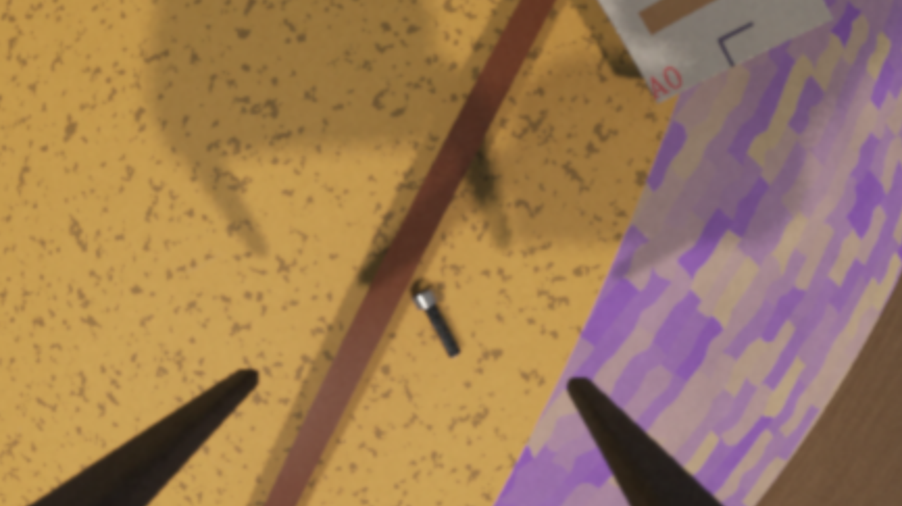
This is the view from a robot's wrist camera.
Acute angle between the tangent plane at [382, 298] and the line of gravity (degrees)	90
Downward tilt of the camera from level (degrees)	84
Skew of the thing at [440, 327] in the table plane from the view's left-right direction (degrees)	62
